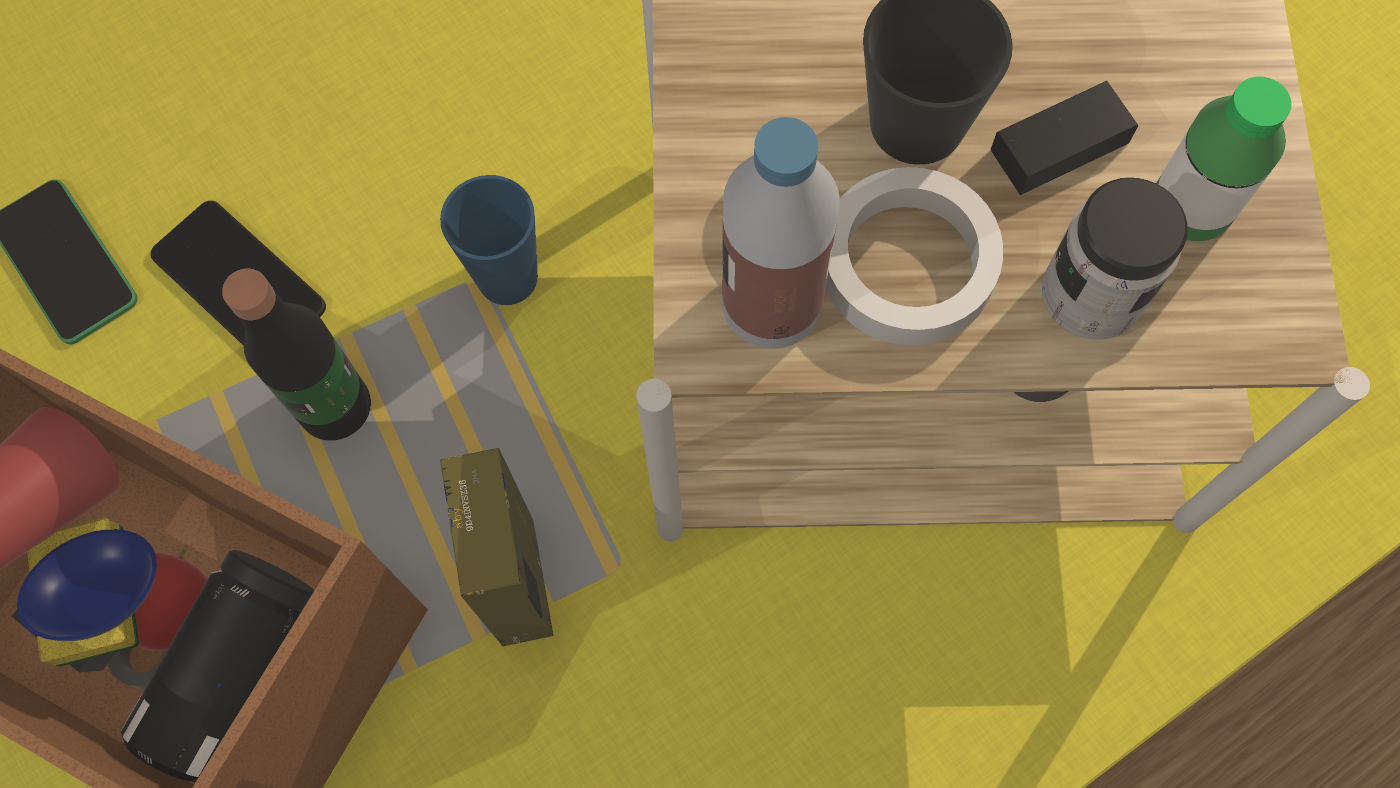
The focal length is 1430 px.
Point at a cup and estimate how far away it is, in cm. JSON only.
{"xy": [931, 70], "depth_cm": 87.7}
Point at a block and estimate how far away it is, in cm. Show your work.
Pixel: (1063, 137)
Endpoints: (1002, 166), (1125, 107)
Apparent size = √((1125 − 1002)² + (166 − 107)²) = 136 px
Actual size ≈ 8.2 cm
Distance from the camera = focal length × actual size ÷ apparent size = 1430 × 8.2 ÷ 136 = 86.2 cm
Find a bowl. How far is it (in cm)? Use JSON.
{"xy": [87, 585], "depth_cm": 95.5}
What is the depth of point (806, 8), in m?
0.913
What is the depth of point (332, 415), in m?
1.098
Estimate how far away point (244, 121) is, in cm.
124.6
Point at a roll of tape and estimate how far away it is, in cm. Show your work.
Pixel: (937, 201)
Endpoints: (902, 344), (931, 170)
Apparent size = √((931 − 902)² + (344 − 170)²) = 176 px
Actual size ≈ 10.8 cm
Distance from the camera = focal length × actual size ÷ apparent size = 1430 × 10.8 ÷ 176 = 87.8 cm
